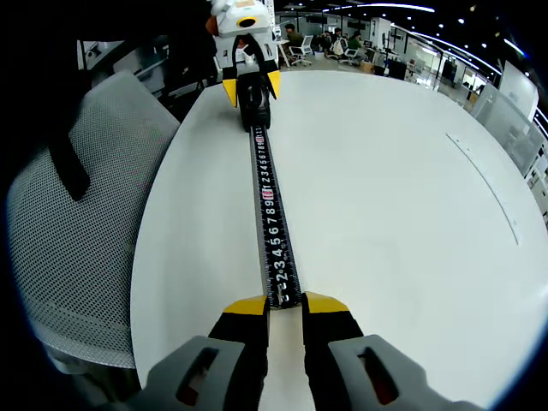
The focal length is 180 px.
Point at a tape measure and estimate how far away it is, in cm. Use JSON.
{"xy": [278, 267], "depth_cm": 12.8}
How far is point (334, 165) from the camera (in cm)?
20.5
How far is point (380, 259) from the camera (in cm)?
13.8
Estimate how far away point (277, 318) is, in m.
0.117
